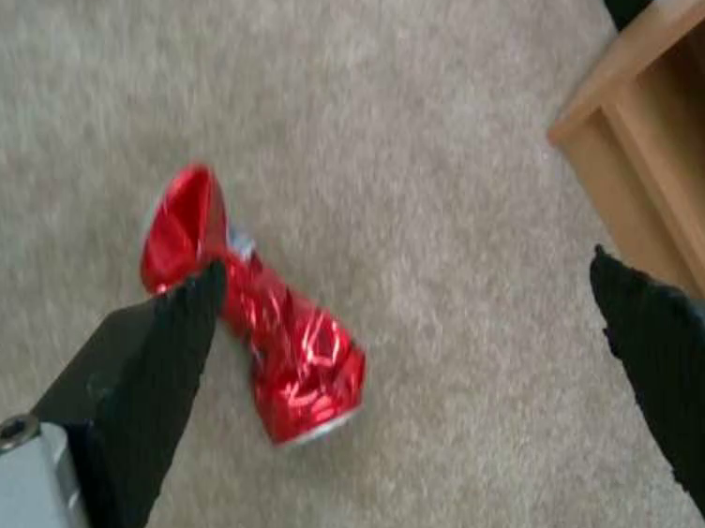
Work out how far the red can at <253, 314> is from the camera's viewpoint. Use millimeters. 236
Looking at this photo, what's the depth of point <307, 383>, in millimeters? 227
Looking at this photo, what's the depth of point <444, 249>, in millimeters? 362
